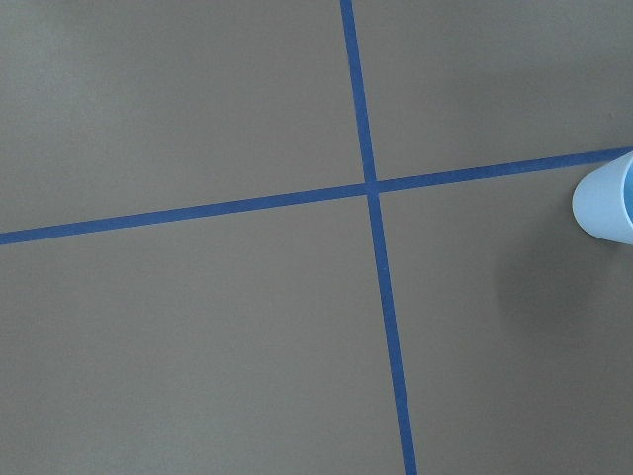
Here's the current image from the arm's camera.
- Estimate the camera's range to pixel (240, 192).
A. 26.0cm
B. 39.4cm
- B
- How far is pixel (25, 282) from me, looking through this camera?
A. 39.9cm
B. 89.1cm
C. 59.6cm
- A
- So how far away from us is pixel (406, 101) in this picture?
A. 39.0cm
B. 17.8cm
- A
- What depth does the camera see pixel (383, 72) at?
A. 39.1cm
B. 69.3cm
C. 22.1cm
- A
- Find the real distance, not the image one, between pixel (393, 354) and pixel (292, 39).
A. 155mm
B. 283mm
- B
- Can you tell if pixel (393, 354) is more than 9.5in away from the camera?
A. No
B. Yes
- B
